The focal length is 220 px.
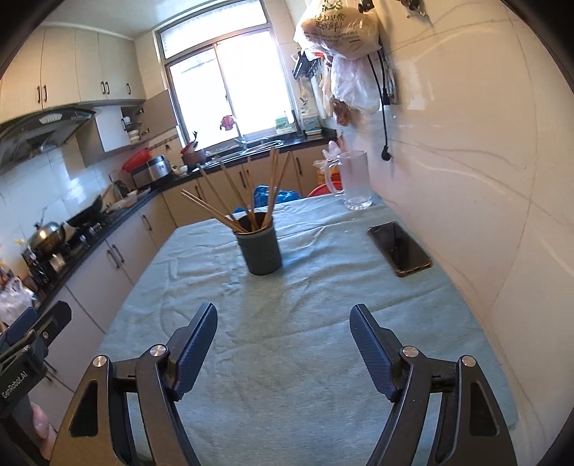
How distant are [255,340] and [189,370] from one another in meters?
0.246

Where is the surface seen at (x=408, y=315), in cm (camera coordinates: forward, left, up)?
(27.0, -18.1, -9.9)

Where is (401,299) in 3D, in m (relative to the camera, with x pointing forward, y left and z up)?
(0.298, -0.183, -0.080)

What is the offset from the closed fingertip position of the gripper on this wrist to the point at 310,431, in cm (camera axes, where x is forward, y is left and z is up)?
(4.7, -2.8, -16.3)

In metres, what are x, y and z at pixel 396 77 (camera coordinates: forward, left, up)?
(0.430, -0.328, 0.492)

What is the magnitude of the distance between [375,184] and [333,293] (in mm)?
764

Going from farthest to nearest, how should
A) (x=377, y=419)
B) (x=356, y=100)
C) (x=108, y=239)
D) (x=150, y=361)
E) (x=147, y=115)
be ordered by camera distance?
(x=147, y=115) > (x=108, y=239) > (x=356, y=100) > (x=377, y=419) > (x=150, y=361)

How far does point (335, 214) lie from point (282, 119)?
5.449 feet

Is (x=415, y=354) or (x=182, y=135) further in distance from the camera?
(x=182, y=135)

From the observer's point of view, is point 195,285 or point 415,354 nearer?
point 415,354

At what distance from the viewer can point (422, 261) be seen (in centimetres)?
34.0

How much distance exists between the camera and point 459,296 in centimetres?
26.0

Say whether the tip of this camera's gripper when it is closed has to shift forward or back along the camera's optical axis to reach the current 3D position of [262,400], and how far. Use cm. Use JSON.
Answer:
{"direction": "forward", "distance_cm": 9.1}

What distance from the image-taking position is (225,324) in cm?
34.1

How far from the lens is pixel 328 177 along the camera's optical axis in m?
0.583

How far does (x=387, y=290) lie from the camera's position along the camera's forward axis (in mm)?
322

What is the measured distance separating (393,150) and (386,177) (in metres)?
0.146

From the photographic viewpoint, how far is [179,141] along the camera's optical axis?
71.89 inches

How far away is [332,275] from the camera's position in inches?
15.14

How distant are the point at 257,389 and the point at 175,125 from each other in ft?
7.476

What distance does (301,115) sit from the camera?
1657 mm

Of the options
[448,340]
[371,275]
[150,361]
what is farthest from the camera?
[371,275]

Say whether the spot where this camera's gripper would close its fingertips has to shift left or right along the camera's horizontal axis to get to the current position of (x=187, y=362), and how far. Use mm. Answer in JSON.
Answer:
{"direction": "left", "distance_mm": 39}

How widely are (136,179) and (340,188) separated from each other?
1576mm

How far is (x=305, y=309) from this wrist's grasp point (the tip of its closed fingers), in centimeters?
21.7

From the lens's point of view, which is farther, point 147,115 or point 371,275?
point 147,115

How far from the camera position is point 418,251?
0.362 m
